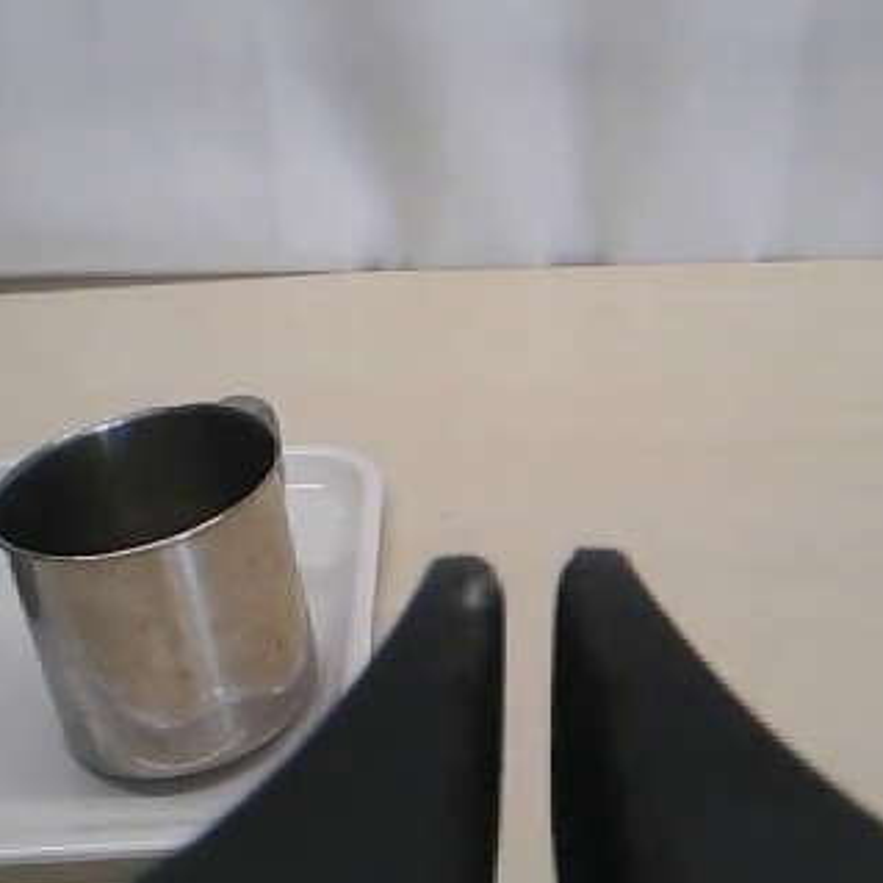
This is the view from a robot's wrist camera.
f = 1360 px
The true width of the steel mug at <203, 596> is 7.2 cm.
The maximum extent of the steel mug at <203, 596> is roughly 10.6 cm.
